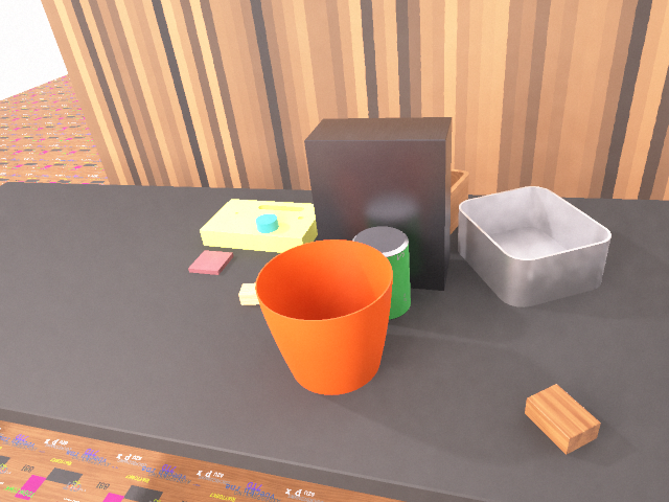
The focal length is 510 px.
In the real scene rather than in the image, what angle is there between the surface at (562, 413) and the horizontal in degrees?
0
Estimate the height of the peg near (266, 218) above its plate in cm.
2
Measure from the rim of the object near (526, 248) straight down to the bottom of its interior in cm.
7
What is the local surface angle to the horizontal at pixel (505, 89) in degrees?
90
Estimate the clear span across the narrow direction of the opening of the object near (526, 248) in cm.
14
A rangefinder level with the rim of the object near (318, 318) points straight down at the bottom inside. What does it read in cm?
13
